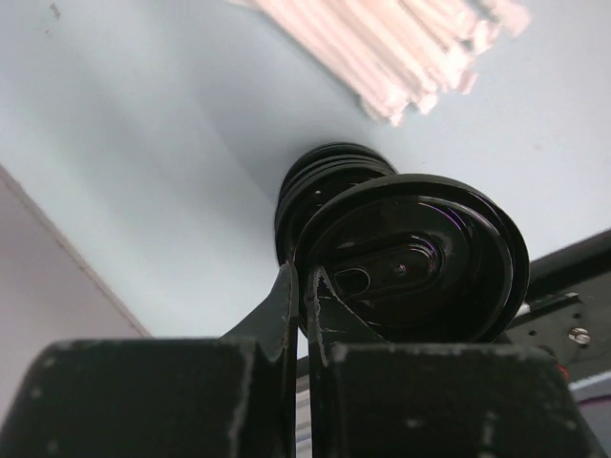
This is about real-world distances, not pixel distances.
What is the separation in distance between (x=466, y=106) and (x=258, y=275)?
0.204 metres

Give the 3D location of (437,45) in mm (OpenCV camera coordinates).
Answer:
(82, -119, 235)

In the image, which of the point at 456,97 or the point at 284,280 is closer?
the point at 284,280

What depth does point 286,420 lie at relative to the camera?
0.062 m

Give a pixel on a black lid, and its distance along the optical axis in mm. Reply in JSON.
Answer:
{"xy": [420, 258], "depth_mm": 156}

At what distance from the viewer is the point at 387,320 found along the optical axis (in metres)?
0.166

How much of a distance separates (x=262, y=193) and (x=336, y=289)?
0.467 ft

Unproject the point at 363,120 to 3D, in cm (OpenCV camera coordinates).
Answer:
(3.8, -7.8, 26.2)

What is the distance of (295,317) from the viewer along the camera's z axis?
96mm

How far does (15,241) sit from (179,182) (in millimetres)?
148

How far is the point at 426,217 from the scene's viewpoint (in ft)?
0.483

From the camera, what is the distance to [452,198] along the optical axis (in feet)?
0.442

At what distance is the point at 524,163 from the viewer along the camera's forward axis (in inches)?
11.01

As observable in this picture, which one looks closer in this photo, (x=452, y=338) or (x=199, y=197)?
(x=452, y=338)

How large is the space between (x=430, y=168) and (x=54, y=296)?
32.5 centimetres

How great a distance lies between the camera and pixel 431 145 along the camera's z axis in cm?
27.2

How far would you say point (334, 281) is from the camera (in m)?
0.159

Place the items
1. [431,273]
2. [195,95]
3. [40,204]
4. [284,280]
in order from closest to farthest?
1. [284,280]
2. [431,273]
3. [195,95]
4. [40,204]
